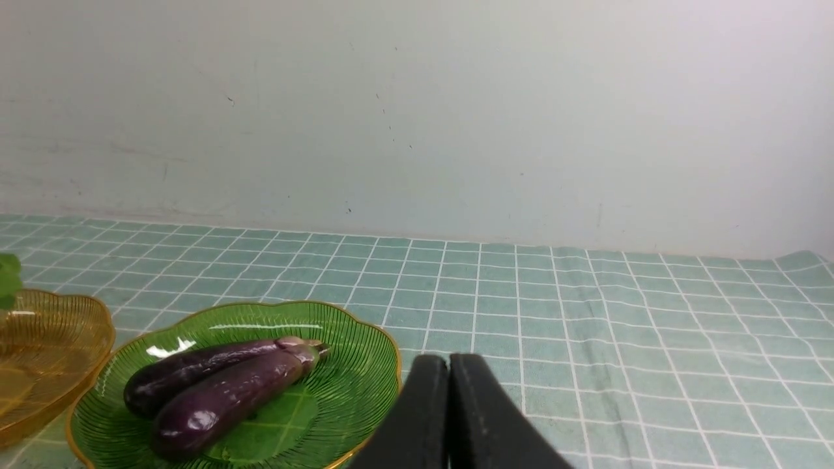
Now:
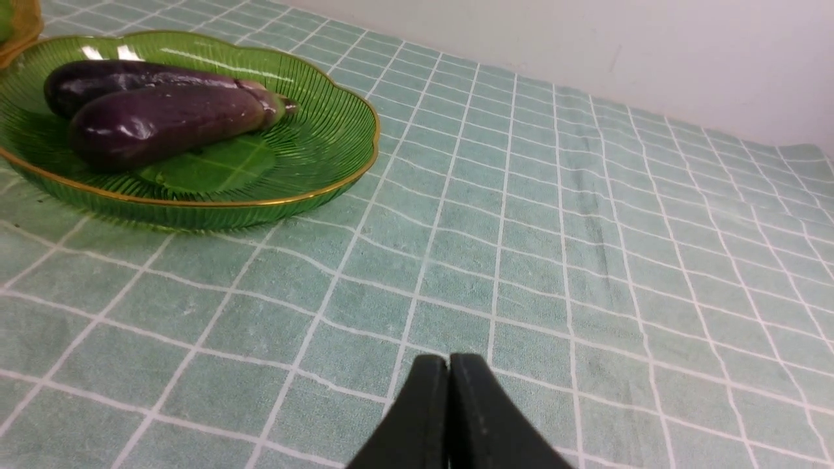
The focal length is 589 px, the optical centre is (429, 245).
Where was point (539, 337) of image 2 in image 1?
out of view
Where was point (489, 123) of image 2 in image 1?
[498, 308]
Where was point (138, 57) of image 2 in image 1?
[194, 341]
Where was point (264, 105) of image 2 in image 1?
[301, 359]
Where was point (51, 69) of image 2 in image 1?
[127, 378]
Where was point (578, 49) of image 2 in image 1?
[564, 215]
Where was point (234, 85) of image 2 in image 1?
[274, 345]
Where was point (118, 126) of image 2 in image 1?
[187, 425]
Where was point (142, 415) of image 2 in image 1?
out of view
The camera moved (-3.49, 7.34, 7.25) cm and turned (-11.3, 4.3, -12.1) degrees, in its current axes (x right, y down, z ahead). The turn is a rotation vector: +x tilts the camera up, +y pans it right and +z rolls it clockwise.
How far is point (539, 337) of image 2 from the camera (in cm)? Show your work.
Match in image 1: out of view, so can't triangulate
Depth: about 34.9 cm
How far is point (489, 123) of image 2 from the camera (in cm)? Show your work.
Match in image 1: (498, 308)
Lens distortion: small
With the camera's turn undone = (498, 308) rotated by (11.3, -4.3, 12.1) degrees = (451, 201)
Disparity in y = 201 - 123 = 78 px
Pixels from centre = 201 - 245 = -44 px
Depth = (focal length * move down - pixels from centre * move ahead) / disparity = (589 * 7.34 - (-44) * 7.25) / 78 = (4323.26 - (-319)) / 78 = 4642.26 / 78 = 59.5 cm
